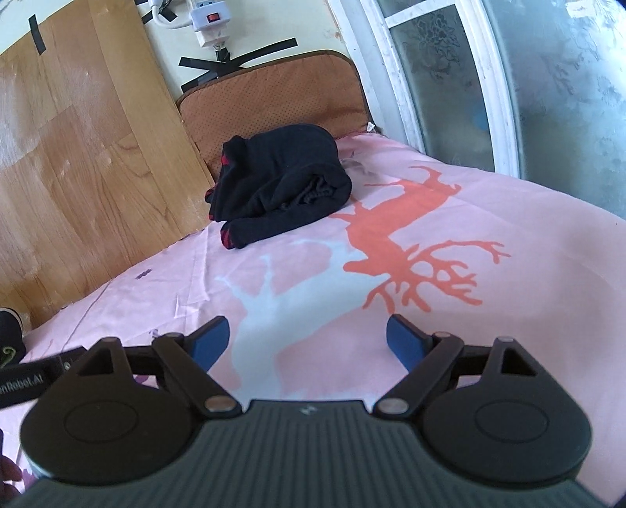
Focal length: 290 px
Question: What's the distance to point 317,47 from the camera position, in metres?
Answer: 0.416

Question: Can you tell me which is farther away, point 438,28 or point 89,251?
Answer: point 89,251

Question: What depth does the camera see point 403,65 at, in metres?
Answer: 0.420

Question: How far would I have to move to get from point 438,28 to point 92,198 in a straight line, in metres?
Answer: 0.611

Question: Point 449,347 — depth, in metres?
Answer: 0.081

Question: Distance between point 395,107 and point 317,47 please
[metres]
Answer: 0.180

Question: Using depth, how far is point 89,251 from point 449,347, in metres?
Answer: 0.517

